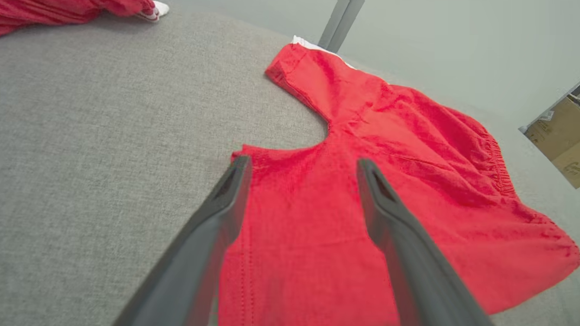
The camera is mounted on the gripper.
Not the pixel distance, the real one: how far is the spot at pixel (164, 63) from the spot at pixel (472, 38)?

Looks like 867 millimeters.

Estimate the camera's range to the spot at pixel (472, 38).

738 millimeters.

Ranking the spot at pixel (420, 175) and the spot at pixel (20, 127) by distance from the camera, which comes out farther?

It's the spot at pixel (420, 175).

